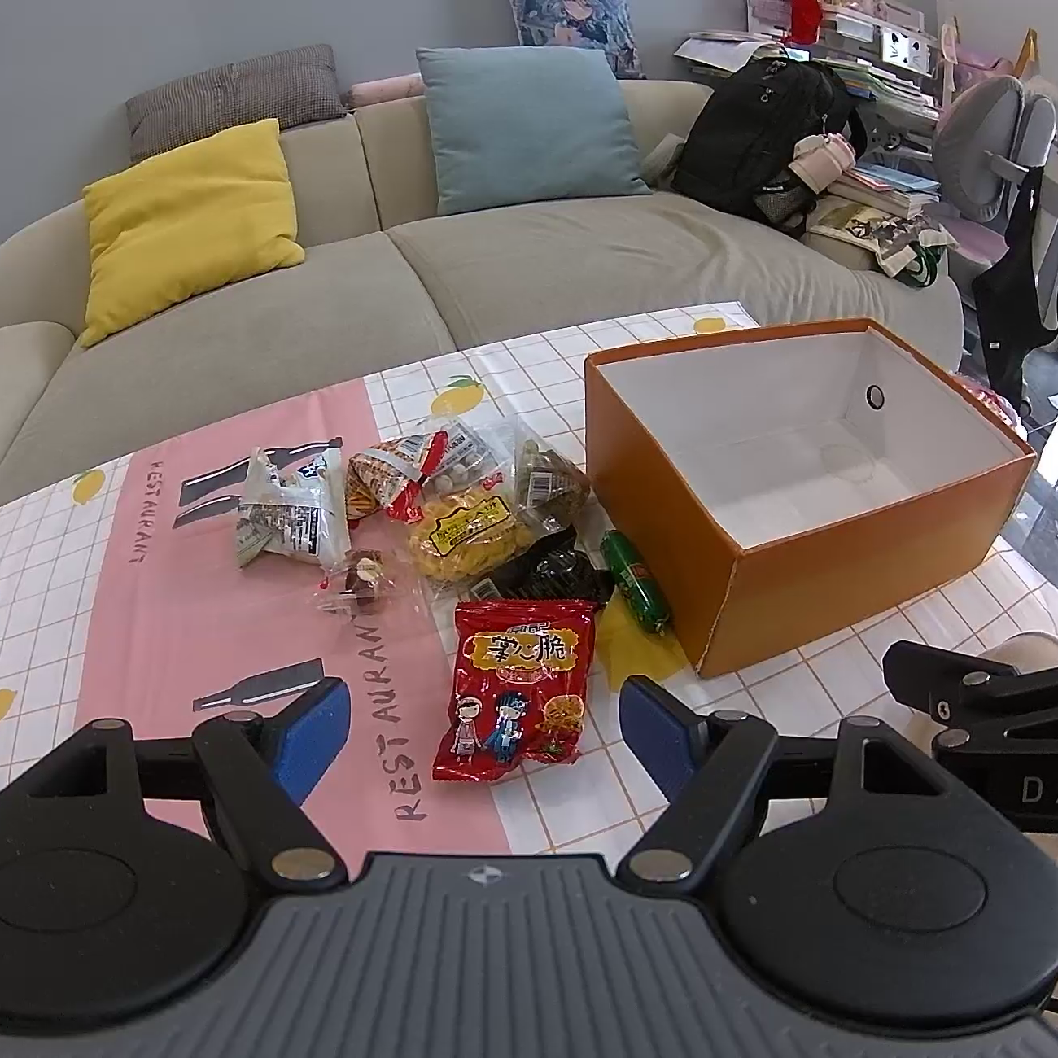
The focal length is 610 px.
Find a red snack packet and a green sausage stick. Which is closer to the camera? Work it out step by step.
Red snack packet: pixel (522, 692), depth: about 34.4 cm
Green sausage stick: pixel (636, 583), depth: about 39.7 cm
Depths: 34.4 < 39.7
Closer to the camera: red snack packet
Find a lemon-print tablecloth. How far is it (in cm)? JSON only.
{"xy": [34, 587], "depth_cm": 49.4}
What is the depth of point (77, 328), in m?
1.093
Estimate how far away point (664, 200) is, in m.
1.065
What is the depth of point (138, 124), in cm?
98.4
